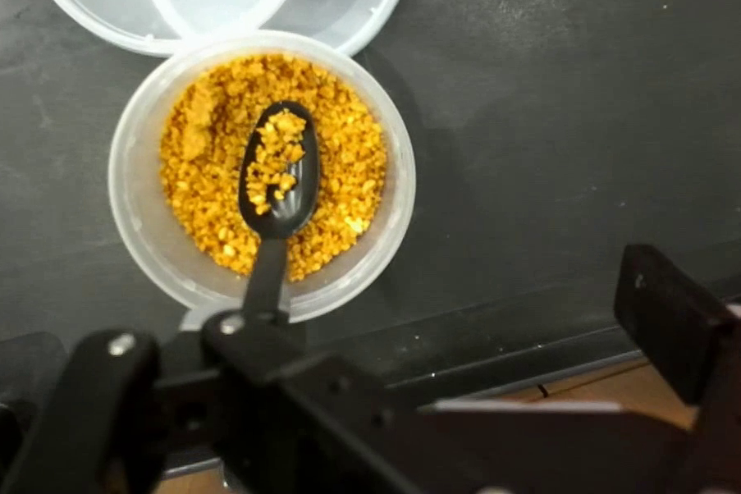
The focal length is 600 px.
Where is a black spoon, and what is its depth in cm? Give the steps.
Position in the image: (284, 220)
Edges: (240, 206), (311, 215)
Size in pixels = √((311 - 240)² + (215 - 206)²) = 72 px
Real size ≈ 3.1 cm
Distance from the camera = focal length × real size / size in pixels = 600 × 3.1 / 72 = 25.8 cm
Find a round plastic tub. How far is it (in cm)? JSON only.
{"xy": [203, 285], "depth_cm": 24.9}
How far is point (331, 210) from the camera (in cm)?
26.1
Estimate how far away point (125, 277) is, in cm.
29.1
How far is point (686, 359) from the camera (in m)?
0.130
